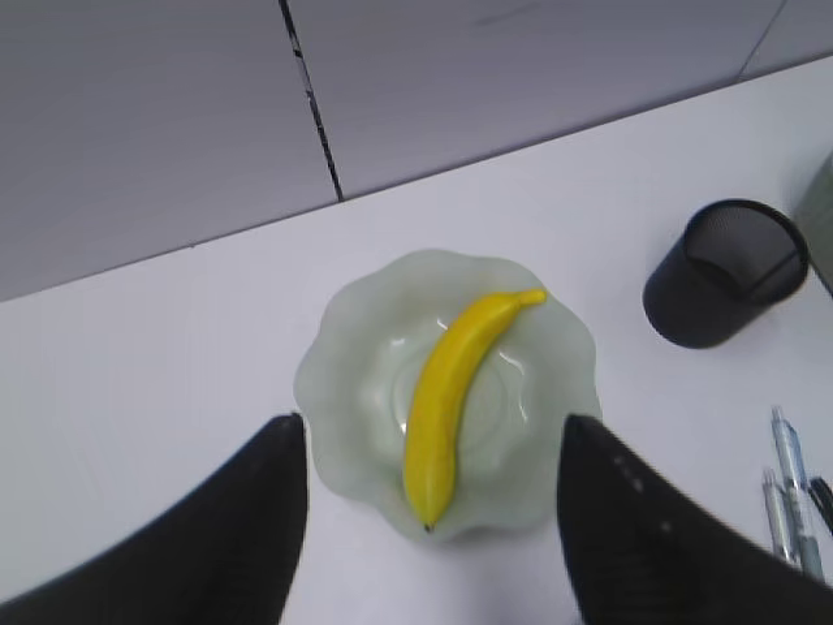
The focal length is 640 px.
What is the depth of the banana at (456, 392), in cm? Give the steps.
True span ≈ 16.4 cm
Edge pixels: (407, 496), (504, 292)
Apparent span = √((504 − 407)² + (496 − 292)²) = 226 px
Distance = focal length × true span ÷ apparent span = 640 × 16.4 ÷ 226 = 46.4 cm
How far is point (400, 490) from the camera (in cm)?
45.5
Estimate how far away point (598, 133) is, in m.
0.595
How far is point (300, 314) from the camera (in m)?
0.540
